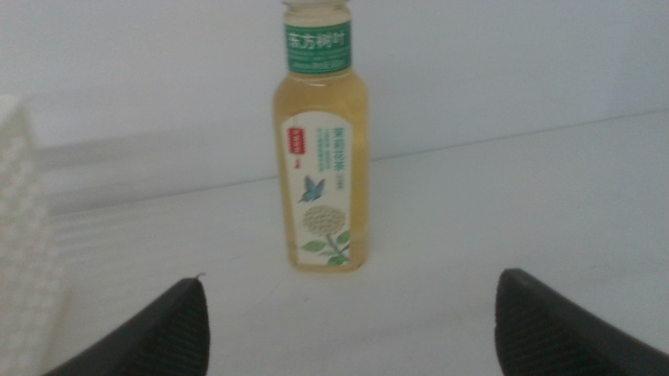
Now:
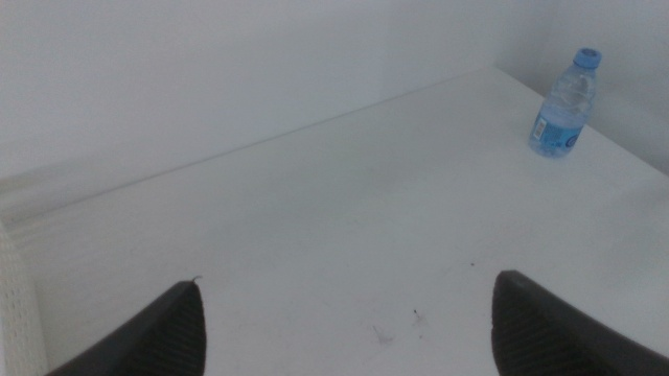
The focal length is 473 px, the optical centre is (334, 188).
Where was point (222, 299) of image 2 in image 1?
[354, 357]
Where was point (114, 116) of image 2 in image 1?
[241, 66]
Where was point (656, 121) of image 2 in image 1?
out of view
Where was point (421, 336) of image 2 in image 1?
out of view
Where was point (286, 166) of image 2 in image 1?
[466, 184]
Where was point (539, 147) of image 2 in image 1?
out of view
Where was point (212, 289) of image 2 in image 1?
[339, 337]
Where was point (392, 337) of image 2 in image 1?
out of view
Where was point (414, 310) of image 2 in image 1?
out of view
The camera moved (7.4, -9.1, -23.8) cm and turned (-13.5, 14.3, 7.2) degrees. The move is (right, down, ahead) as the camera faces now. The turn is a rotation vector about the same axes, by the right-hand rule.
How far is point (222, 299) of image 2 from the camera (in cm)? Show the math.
Same point in image 1: (354, 357)
Lens distortion: small
Without the rotation = (354, 357) rotated by (13.5, -14.3, -7.2) degrees = (250, 244)
Parallax in y = 244 - 299 = -55 px
Pixels from centre = 244 - 188 = 56 px
Depth = (focal length * move down - pixels from centre * move ahead) / parallax = (473 * (-9.1) - 56 * (-23.8)) / (-55) = (-4304.3 - (-1332.8)) / (-55) = -2971.5 / (-55) = 54.0 cm
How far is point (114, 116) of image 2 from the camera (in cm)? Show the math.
Same point in image 1: (241, 66)
Lens distortion: small
Without the rotation = (241, 66) rotated by (13.5, -14.3, -7.2) degrees = (66, -58)
Parallax in y = -58 - 116 = -174 px
Pixels from centre = -58 - 188 = -246 px
Depth = (focal length * move down - pixels from centre * move ahead) / parallax = (473 * (-9.1) - (-246) * (-23.8)) / (-174) = (-4304.3 - 5854.8) / (-174) = -10159.1 / (-174) = 58.4 cm
